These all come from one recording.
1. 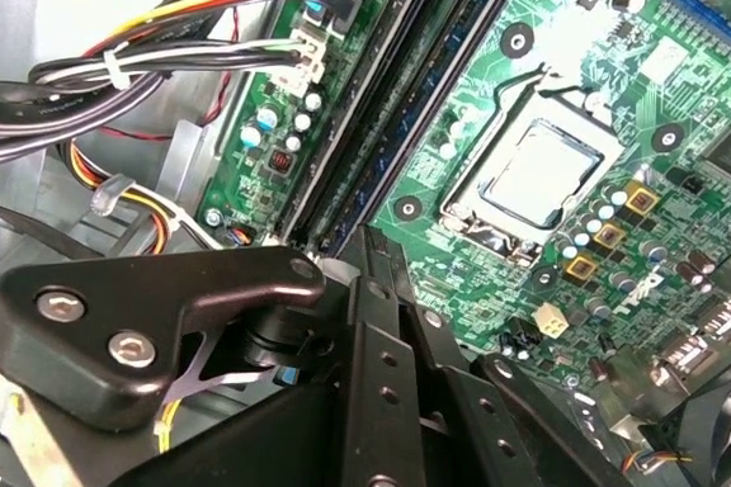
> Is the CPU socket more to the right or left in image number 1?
right
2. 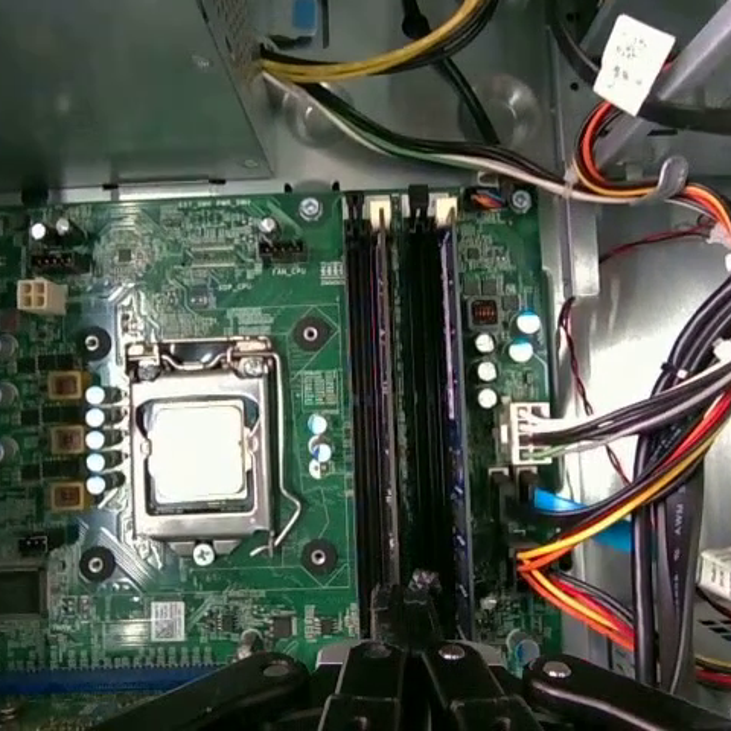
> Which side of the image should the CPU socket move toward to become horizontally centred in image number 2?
right
